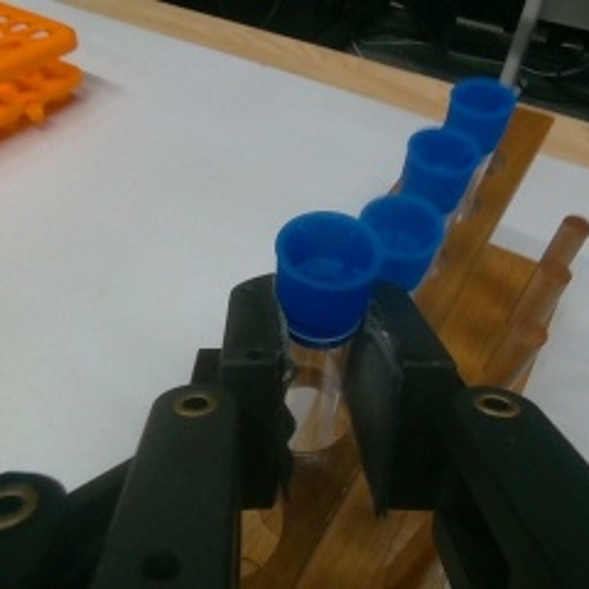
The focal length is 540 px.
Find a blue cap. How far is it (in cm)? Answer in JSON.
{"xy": [330, 251], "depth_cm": 7.5}
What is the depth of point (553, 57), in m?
1.791
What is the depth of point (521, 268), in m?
0.247
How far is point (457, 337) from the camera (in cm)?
22.2
